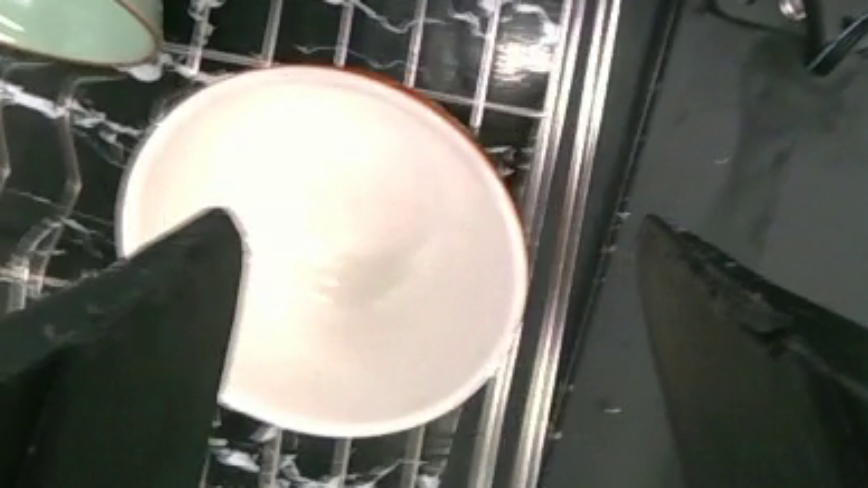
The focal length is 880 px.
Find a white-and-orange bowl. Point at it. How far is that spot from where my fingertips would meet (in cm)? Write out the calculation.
Where the fingertips would meet: at (441, 229), depth ≈ 14.9 cm
White-and-orange bowl: at (327, 240), depth ≈ 28.2 cm
Forward = object depth - fingertip depth = 28.2 - 14.9 = 13.3 cm
Right of the fingertips ≈ -3.8 cm
Down from the fingertips ≈ 2.1 cm
Distance = √(forward² + right² + down²) = √(13.3² + (-3.8)² + 2.1²) = 14.0 cm
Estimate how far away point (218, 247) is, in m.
0.13
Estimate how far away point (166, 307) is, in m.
0.11
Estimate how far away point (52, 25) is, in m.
0.33
